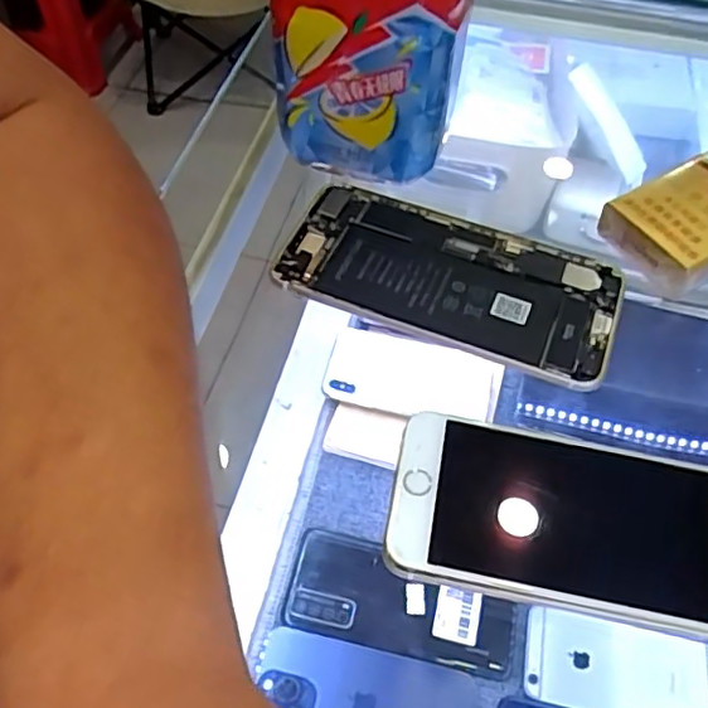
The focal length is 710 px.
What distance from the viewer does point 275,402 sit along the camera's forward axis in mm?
633

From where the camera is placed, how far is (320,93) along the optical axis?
0.338 meters

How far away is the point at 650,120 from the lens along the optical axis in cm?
85.8

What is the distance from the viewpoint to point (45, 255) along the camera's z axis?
238 mm

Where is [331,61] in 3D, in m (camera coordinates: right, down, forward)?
(-0.010, -0.132, 0.321)

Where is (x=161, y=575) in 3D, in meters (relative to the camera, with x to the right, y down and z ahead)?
(-0.050, 0.057, 0.185)

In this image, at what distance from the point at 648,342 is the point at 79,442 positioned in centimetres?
61.5

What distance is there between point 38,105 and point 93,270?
0.264 ft

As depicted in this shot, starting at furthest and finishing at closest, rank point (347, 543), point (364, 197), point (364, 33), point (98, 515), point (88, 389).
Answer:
point (347, 543), point (364, 197), point (364, 33), point (88, 389), point (98, 515)

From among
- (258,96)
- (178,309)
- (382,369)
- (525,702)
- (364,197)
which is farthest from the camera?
(258,96)

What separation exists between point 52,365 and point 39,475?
0.037 meters

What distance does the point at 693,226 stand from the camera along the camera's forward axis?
32.7 centimetres

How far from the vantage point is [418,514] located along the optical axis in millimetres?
256

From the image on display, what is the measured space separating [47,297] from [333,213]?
6.52 inches

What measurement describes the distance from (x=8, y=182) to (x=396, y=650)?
1.290ft

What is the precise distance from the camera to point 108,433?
20.1 centimetres

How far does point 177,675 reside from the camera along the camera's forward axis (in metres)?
0.172

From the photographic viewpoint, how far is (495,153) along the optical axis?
649mm

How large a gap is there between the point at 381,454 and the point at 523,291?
280 mm

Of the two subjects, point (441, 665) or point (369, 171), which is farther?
point (441, 665)

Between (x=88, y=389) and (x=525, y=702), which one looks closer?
(x=88, y=389)

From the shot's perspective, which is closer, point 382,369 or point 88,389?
point 88,389

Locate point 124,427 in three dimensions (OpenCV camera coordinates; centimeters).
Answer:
(-6.6, 2.1, 20.4)
